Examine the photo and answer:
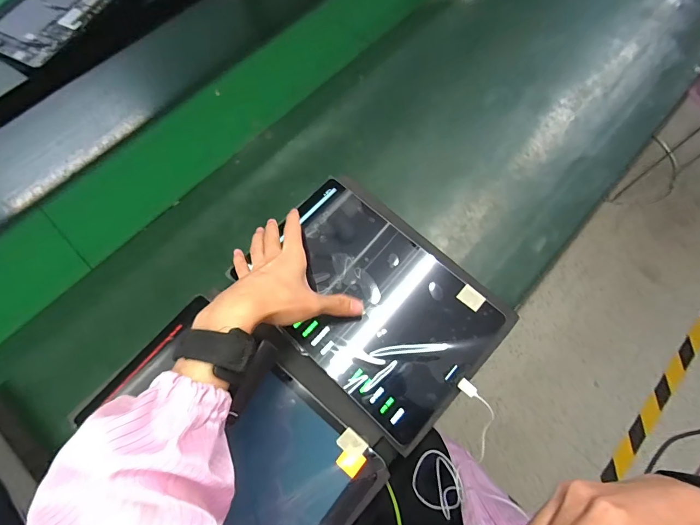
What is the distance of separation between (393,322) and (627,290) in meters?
1.156

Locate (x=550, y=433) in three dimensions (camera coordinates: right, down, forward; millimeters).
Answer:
(575, 492, 1025)

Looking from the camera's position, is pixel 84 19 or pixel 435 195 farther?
pixel 84 19

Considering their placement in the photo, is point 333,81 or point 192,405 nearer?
point 192,405

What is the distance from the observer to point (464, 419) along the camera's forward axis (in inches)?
40.09

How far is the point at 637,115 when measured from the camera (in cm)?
48.1

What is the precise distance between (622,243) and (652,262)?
0.332ft

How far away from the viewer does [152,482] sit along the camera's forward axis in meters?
0.198

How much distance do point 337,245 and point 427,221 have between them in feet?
0.402

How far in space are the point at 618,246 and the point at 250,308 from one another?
1331 millimetres

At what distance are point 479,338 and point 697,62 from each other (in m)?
0.536

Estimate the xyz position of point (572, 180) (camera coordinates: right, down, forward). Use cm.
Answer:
(28.4, -10.5, 45.6)

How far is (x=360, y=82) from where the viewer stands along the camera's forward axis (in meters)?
0.521

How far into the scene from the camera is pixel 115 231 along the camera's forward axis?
1.487ft

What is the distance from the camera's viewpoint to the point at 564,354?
1101 millimetres

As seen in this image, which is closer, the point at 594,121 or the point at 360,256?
the point at 360,256

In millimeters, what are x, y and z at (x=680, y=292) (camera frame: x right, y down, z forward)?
(1047, 96, 1132)

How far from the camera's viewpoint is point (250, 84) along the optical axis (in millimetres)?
519

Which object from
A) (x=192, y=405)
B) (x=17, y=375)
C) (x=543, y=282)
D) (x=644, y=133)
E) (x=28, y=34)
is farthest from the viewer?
(x=543, y=282)

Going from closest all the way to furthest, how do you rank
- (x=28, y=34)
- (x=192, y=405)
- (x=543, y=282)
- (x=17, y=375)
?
(x=192, y=405) → (x=17, y=375) → (x=28, y=34) → (x=543, y=282)

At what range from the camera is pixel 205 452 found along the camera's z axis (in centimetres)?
21.0

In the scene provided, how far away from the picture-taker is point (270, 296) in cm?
28.2

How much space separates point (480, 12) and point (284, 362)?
0.587 metres
